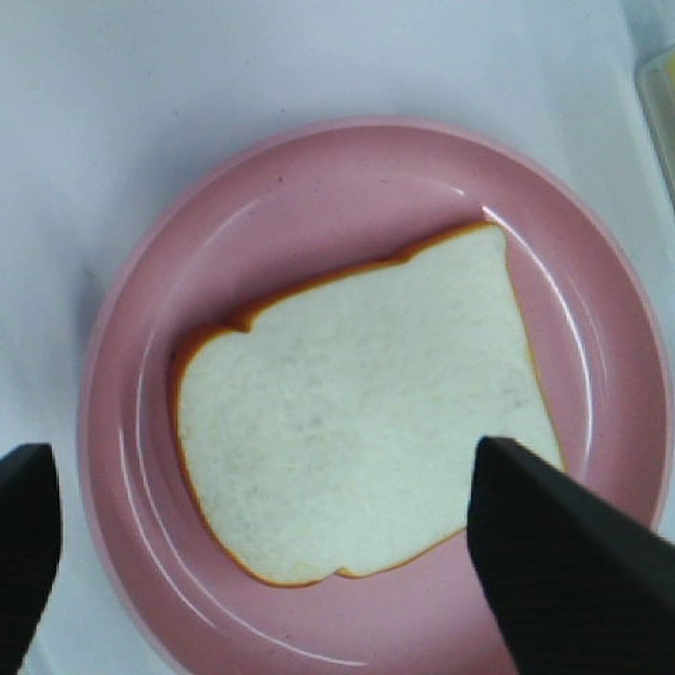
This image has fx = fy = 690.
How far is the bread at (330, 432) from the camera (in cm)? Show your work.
Actual span: about 12.7 cm
Endpoints: (189, 483), (531, 360)
Apparent span = sqrt((531 - 189)^2 + (483 - 360)^2) = 363 px
Depth = focal length * actual span / apparent span = 690 * 12.7 / 363 = 24.1 cm
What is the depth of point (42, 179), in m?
0.243
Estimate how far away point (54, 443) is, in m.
0.245
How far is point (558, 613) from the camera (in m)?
0.091
